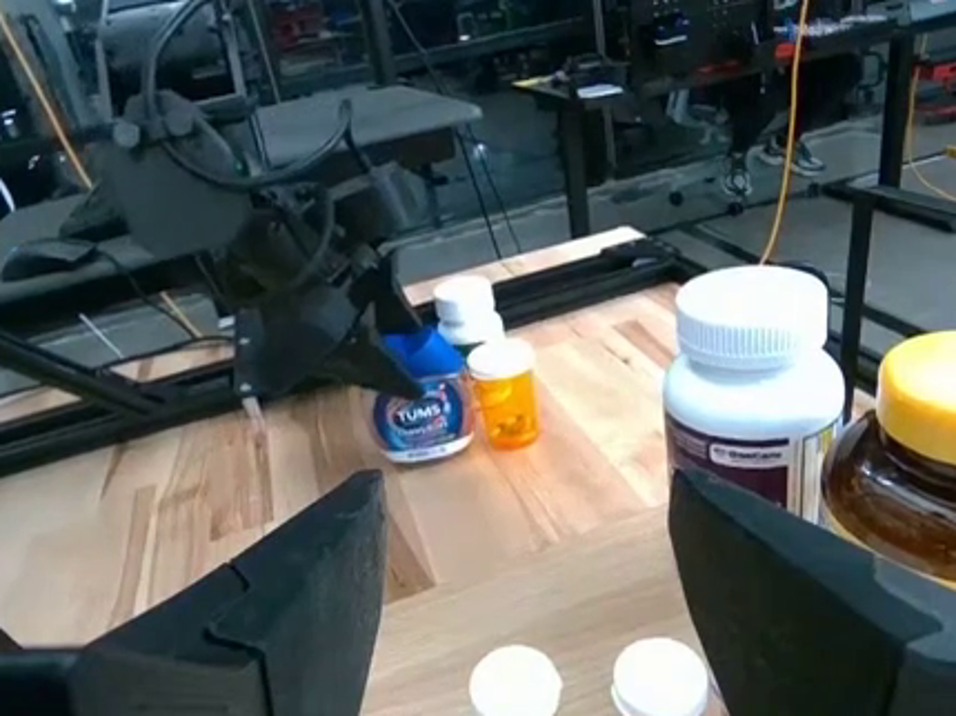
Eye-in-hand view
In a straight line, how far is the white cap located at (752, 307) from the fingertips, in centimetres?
16.4
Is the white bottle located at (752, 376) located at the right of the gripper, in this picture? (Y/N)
Y
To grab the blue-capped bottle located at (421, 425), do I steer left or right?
left
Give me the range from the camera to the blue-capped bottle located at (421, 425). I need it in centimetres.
48.4
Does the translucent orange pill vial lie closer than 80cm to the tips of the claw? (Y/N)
Y
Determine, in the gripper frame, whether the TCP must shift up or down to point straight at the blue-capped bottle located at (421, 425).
down
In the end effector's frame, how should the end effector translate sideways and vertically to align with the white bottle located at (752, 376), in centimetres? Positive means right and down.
[8.4, 3.0]
